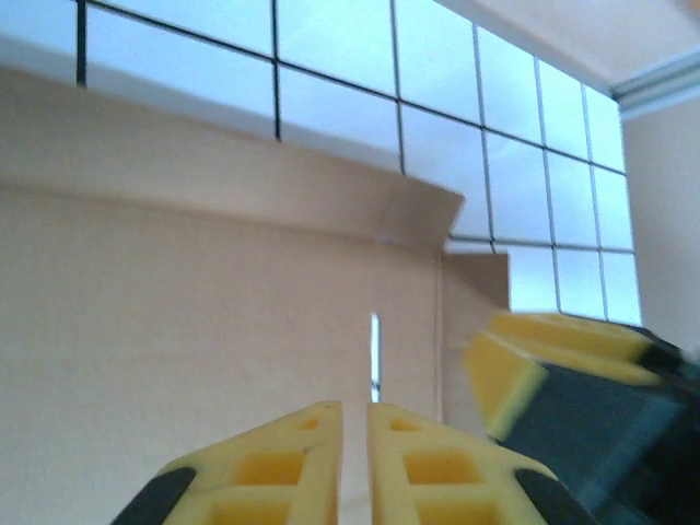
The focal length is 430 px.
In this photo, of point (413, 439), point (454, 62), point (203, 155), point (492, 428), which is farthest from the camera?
point (454, 62)

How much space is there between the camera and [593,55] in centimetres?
51.2

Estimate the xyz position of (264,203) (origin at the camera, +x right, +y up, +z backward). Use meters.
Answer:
(-0.047, 0.035, -0.246)

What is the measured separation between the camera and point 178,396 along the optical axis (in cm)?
20.8

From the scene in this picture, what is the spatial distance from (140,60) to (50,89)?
44 mm

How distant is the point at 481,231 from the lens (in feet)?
1.185

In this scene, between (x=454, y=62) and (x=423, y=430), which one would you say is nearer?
(x=423, y=430)

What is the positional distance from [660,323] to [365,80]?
500 millimetres

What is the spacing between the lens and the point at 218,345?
0.222m

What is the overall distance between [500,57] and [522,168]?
0.351 ft

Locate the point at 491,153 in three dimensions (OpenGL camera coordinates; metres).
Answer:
(0.127, 0.098, -0.380)

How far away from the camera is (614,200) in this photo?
1.712 feet

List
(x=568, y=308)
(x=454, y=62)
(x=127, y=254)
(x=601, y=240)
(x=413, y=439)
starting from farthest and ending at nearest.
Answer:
(x=601, y=240)
(x=568, y=308)
(x=454, y=62)
(x=127, y=254)
(x=413, y=439)

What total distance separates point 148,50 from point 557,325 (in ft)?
0.774

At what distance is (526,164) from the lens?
41.3 centimetres

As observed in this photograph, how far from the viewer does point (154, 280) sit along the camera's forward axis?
0.679 ft

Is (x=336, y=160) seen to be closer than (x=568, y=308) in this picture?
Yes

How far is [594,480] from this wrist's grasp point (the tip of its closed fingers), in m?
0.095

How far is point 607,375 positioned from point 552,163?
36.0 centimetres

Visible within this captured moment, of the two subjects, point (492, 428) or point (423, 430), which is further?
point (492, 428)

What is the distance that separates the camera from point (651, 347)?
171mm

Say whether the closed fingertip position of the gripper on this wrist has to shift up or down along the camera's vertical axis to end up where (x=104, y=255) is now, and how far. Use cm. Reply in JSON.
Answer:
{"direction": "up", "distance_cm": 3.9}

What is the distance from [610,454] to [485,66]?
1.152 feet

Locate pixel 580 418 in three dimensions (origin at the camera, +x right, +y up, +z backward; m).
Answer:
(0.074, -0.049, -0.136)

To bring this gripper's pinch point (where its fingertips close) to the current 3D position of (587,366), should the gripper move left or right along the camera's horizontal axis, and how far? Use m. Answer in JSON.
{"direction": "right", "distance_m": 0.079}

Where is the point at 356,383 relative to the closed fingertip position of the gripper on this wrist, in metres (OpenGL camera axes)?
(0.004, -0.040, -0.177)

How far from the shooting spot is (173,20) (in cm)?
22.5
